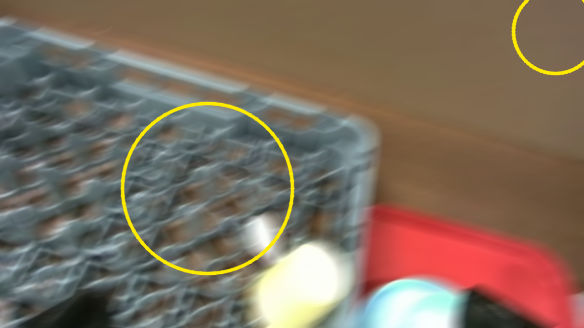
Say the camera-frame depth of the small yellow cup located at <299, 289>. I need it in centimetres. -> 30.4cm.
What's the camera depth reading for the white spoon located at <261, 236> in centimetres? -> 40.7cm.
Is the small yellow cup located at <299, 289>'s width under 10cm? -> Yes.
